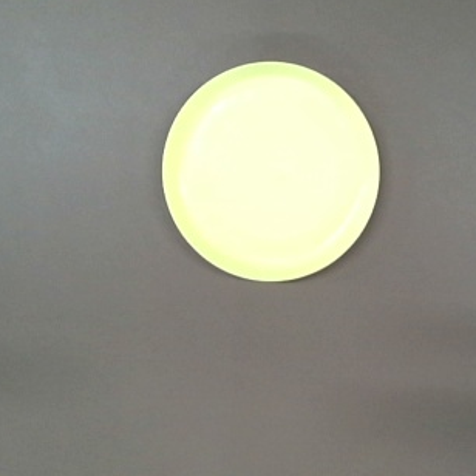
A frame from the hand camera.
Input: Do you know how wide the yellow plate is? Round it.
Output: 19 centimeters
Input: distance camera the yellow plate
Round it.
Output: 53 centimeters
